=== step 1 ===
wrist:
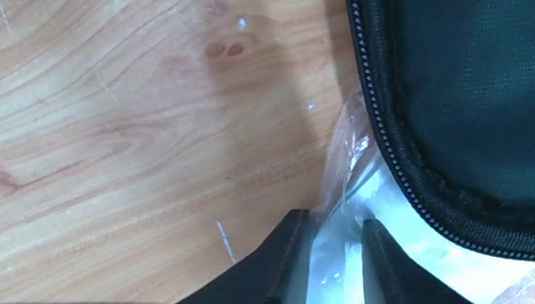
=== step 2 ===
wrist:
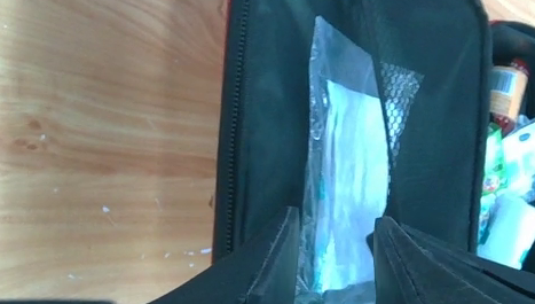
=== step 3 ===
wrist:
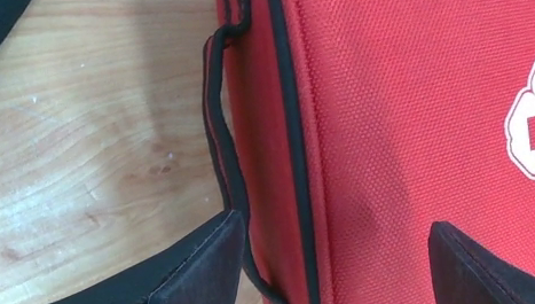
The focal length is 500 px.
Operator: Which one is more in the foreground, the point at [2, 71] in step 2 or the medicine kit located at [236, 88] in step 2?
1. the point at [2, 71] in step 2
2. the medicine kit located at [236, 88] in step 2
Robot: 2
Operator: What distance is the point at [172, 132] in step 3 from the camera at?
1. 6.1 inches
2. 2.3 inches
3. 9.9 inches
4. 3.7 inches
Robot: 3
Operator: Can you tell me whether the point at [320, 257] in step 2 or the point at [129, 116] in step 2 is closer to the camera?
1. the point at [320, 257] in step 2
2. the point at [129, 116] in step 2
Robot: 1
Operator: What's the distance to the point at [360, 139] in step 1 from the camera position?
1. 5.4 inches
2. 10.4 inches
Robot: 1
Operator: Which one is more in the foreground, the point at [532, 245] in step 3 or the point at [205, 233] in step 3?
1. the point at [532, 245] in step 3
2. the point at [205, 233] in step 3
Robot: 2
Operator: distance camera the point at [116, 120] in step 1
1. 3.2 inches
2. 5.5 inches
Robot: 2
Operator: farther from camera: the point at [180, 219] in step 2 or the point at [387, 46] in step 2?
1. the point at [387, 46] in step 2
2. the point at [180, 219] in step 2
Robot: 2
